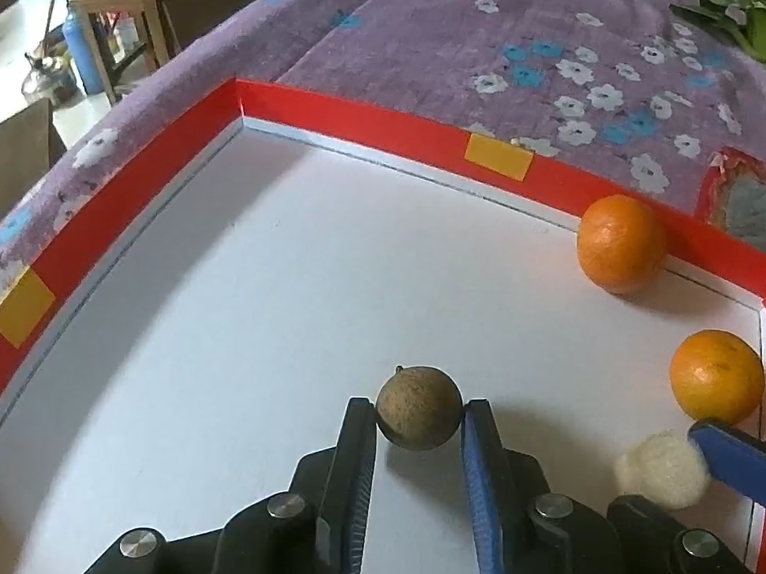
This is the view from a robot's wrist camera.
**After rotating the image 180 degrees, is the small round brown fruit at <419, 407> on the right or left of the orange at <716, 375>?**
right

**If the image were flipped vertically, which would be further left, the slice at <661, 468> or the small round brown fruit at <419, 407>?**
the small round brown fruit

